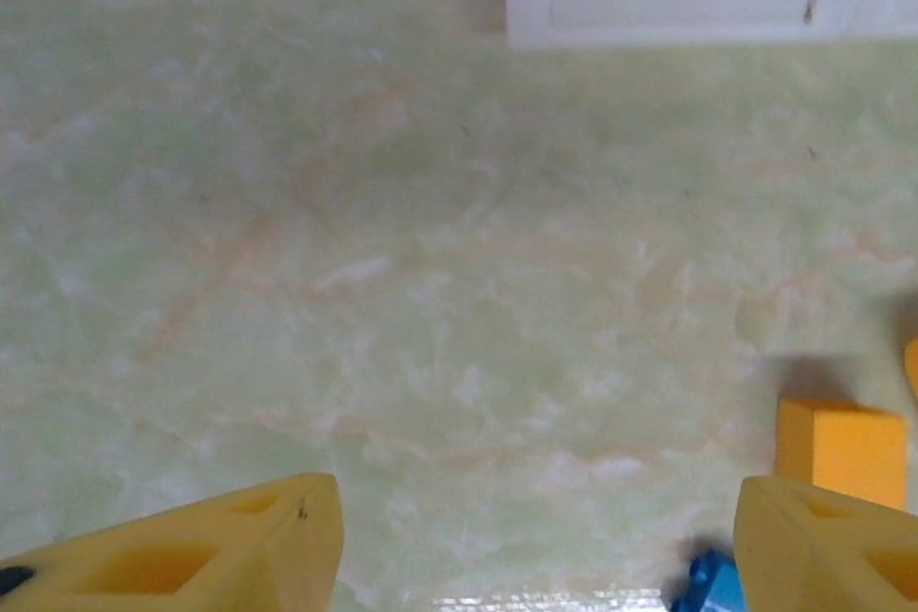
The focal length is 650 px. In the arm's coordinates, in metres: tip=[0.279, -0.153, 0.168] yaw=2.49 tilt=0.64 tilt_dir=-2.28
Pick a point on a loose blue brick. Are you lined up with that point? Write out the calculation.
Loose blue brick: at (718, 607)
Spot straight below the gripper: (522, 392)
Offset right in the picture ≈ 0.069 m
Offset up in the picture ≈ -0.073 m
Picture right, in the arm's axes = (cos(yaw), sin(yaw)) = (cos(2.49), sin(2.49)) = (-0.795, 0.606)
Picture up, in the arm's axes = (-sin(yaw), cos(yaw)) = (-0.606, -0.795)
Move = offset right × picture right + offset up × picture up = 0.069 × (-0.795, 0.606) + (-0.073) × (-0.606, -0.795) = (-0.011, 0.100) m
Goal = tip + move = (0.279, -0.153) + (-0.011, 0.100) = (0.268, -0.053) m
Distance to move = √((-0.011)² + 0.100²) = 0.101 m
Lined up (within 0.02 m)? 0.101 ≥ 0.02, so no
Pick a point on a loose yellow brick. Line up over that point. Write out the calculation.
Loose yellow brick: at (842, 451)
Spot straight below the gripper: (522, 392)
Offset right in the picture ≈ 0.106 m
Offset up in the picture ≈ -0.017 m
Picture right, in the arm's axes = (cos(yaw), sin(yaw)) = (cos(2.49), sin(2.49)) = (-0.795, 0.606)
Picture up, in the arm's axes = (-sin(yaw), cos(yaw)) = (-0.606, -0.795)
Move = offset right × picture right + offset up × picture up = 0.106 × (-0.795, 0.606) + (-0.017) × (-0.606, -0.795) = (-0.074, 0.078) m
Goal = tip + move = (0.279, -0.153) + (-0.074, 0.078) = (0.205, -0.075) m
Distance to move = √((-0.074)² + 0.078²) = 0.108 m
Lined up before the move (within 0.02 m)? 0.108 ≥ 0.02, so no
